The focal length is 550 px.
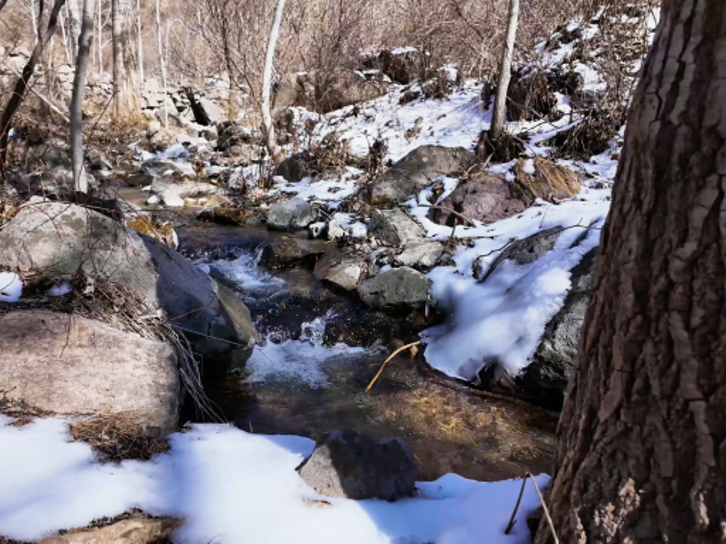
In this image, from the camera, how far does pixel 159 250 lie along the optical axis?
3.97m

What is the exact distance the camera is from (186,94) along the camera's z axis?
58.5ft

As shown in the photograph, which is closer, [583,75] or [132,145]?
[583,75]

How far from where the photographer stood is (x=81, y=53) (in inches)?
187

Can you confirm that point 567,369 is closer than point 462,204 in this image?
Yes

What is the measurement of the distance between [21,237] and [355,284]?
3206mm

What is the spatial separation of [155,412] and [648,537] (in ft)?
7.19

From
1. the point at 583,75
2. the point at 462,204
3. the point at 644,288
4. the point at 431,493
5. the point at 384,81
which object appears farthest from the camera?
the point at 384,81

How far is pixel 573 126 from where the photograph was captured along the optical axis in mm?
8134

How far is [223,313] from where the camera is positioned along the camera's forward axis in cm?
415

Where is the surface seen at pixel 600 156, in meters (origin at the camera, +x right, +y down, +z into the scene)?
(3.29, -1.61, 7.88)

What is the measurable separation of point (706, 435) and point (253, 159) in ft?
35.8

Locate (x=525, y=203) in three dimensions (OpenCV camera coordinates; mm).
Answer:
(1895, -809, 6583)

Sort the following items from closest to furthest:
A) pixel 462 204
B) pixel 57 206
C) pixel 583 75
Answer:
pixel 57 206, pixel 462 204, pixel 583 75

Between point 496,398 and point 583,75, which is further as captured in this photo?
point 583,75

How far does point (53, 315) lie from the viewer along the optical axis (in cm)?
290

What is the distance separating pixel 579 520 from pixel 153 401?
2.10 meters

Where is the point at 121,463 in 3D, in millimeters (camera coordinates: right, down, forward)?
(-935, 743, 2044)

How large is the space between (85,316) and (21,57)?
16.1 metres

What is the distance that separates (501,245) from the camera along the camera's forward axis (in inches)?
222

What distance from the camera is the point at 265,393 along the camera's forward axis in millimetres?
4146

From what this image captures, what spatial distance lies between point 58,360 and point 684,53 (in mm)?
2793

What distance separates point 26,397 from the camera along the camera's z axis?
7.95ft
